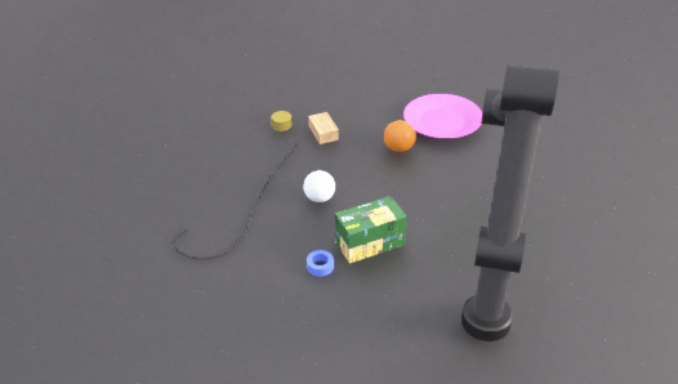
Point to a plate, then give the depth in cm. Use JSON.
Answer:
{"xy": [444, 115], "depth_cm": 180.9}

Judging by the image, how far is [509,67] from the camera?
3.443 ft

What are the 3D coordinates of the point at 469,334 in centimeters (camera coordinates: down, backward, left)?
(24.9, -129.3, -22.8)

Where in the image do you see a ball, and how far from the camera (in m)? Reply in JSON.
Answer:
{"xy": [319, 186], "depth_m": 1.528}

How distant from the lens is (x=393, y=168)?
1661 mm

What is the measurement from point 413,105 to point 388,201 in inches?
17.37

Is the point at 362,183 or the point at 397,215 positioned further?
the point at 362,183

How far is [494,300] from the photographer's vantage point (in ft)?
4.075

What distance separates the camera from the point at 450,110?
5.989 feet

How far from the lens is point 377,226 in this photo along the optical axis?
1402mm

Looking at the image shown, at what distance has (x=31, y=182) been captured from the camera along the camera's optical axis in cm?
163.7

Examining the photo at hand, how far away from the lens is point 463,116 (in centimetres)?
180.3

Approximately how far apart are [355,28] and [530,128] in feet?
3.874

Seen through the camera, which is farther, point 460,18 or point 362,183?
point 460,18

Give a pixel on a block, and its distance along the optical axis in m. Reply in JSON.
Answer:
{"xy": [324, 128], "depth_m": 1.732}

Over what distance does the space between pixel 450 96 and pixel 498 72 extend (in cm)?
19.6

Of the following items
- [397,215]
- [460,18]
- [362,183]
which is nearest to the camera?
[397,215]

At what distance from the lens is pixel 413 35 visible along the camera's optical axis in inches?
83.59

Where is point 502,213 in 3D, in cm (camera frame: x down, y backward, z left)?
(3.3, -113.9, -24.8)

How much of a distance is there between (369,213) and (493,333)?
0.328 meters
